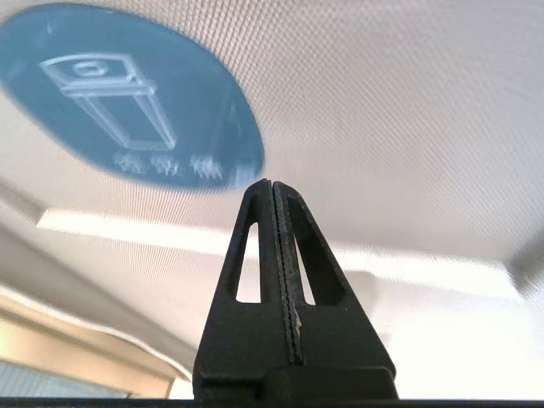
Q: Quick one: depth of the dark blue oval sticker seen at 125,96? Reply in plain English. If something is missing from the image, reply 'unknown'.
A: Roughly 12.7 centimetres.
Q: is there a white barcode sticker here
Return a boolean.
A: False
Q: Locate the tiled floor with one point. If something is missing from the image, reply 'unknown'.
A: unknown
